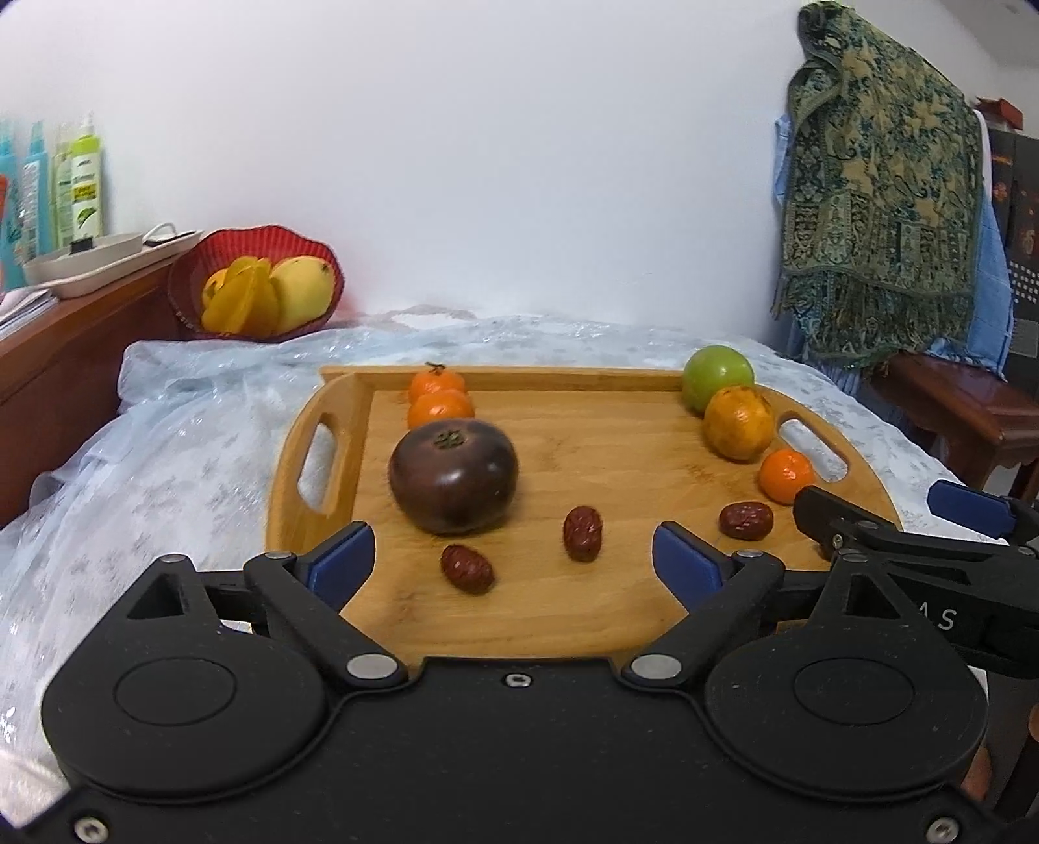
Would a person carrying the green fruit at 715,367 over to the patterned shawl have to move it toward the right or the left side of the photo?
Answer:
Right.
depth relative to the camera, the red bowl at 265,241 vs the dark purple tomato at 452,472: farther or closer?
Answer:
Farther.
Taking the dark purple tomato at 452,472 as the fixed target, in which direction, right or left, must the wooden tray at 611,441 travel within the frame?
Answer:
Left.
Imagine someone sliding the patterned shawl over to the red bowl at 265,241. Right or left, in the image?
Answer:
Left.
